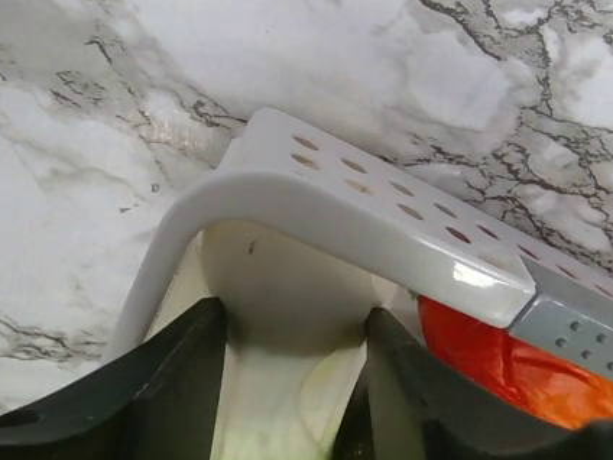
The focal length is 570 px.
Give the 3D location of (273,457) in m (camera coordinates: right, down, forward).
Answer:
(-0.009, 0.065, 0.160)

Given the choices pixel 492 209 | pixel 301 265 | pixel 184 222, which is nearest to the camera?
pixel 184 222

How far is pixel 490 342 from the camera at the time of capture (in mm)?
147

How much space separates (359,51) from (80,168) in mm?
94

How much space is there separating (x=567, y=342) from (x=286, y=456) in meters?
0.085

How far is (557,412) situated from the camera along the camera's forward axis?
0.151 meters

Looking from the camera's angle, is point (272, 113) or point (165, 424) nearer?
point (165, 424)

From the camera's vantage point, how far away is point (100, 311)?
0.208 m

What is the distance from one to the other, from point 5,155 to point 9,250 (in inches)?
1.42

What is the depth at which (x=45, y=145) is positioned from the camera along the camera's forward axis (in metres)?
0.177

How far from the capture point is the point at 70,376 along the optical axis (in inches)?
8.83

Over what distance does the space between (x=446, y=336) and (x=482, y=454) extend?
0.354 ft

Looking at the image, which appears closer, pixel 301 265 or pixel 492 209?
pixel 301 265

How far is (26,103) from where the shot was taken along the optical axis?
171 mm

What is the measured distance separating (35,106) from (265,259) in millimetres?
92

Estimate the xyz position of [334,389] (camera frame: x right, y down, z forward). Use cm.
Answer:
(0.8, 4.4, 15.4)

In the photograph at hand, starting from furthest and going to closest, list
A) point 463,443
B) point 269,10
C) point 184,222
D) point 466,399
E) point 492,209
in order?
1. point 492,209
2. point 269,10
3. point 184,222
4. point 466,399
5. point 463,443

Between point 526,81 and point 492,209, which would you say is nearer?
point 526,81

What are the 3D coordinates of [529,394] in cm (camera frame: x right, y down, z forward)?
(6.0, 4.4, 15.0)

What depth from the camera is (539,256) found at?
156 millimetres

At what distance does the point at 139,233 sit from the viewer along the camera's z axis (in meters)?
0.192

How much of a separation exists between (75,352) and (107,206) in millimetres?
67

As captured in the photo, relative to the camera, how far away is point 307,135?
0.498 feet
